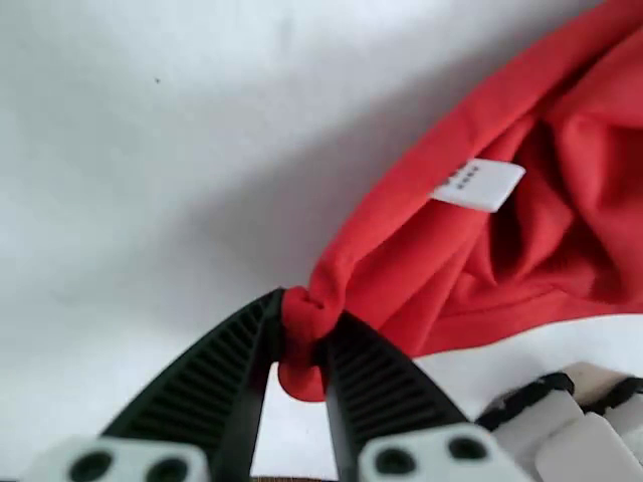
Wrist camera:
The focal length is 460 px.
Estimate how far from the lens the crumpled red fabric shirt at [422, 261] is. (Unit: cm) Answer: The camera is 15.1 centimetres from the crumpled red fabric shirt at [422, 261].
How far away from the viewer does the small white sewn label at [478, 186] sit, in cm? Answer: The camera is 13.2 centimetres from the small white sewn label at [478, 186].
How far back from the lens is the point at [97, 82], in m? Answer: I'd estimate 0.118 metres.
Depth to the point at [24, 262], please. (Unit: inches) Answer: Close to 5.7 inches.
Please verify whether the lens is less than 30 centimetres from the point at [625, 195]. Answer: Yes.
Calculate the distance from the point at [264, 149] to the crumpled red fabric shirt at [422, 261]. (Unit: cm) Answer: My estimate is 6.3 centimetres.
